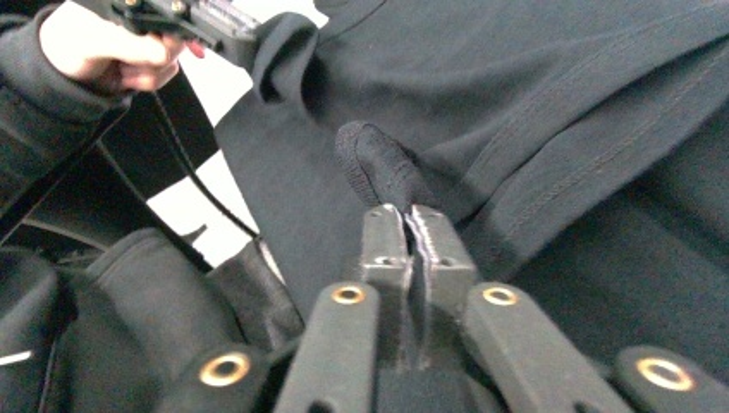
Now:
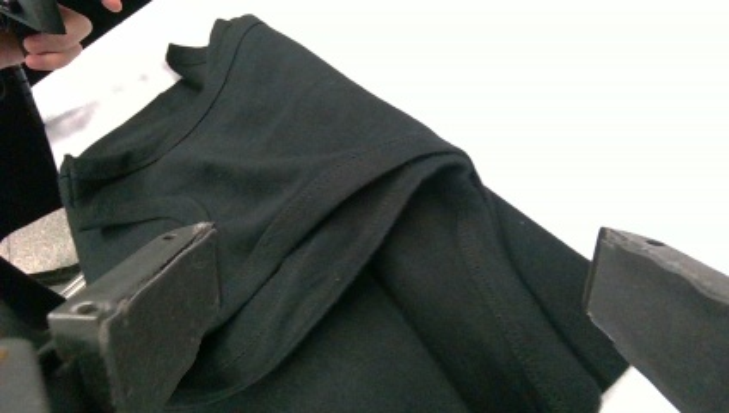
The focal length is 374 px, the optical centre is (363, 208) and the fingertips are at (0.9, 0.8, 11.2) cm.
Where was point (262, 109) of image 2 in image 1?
[452, 14]
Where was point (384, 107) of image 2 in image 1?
out of view
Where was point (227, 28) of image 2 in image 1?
out of view
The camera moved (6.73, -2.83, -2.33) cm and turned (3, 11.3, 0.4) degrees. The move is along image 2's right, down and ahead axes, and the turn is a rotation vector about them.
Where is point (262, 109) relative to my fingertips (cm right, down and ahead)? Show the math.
Match in image 1: (452, 14)
Lens distortion: small
Corrected for the turn = (452, 14) rotated by (-3, -11.3, -0.4) degrees = (374, 43)
Disparity in x = 374 - 262 = 112 px
Pixels from centre = 374 - 363 = 11 px
Depth = (focal length · move right - pixels from centre · move ahead) / disparity = (374 · 6.73 - 11 · (-2.33)) / 112 = (2517.02 - (-25.63)) / 112 = 2542.65 / 112 = 22.7 cm
Right of the camera = (x - centre x) · depth / focal length = (262 - 363) · 22.7 / 374 = -6.1 cm
Down from the camera = (y - centre y) · depth / focal length = (109 - 208) · 22.7 / 374 = -6.0 cm
Offset = (right, down, depth) - fingertips = (-6.1, -6.0, 22.7) - (0.9, 0.8, 11.2) = (-7.0, -6.8, 11.5) cm
Would the fingertips close on that exact spot? no
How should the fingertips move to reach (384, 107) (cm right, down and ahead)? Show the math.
Match in image 1: out of view, so can't triangulate
Depth by eye ≈ 18.8 cm
Right of the camera = (x - centre x) · depth / focal length = (384 - 363) · 18.8 / 374 = 1.1 cm
Down from the camera = (y - centre y) · depth / focal length = (107 - 208) · 18.8 / 374 = -5.1 cm
Offset = (right, down, depth) - fingertips = (1.1, -5.1, 18.8) - (0.9, 0.8, 11.2) = (0.2, -5.9, 7.6) cm
Would the fingertips close on that exact spot? no
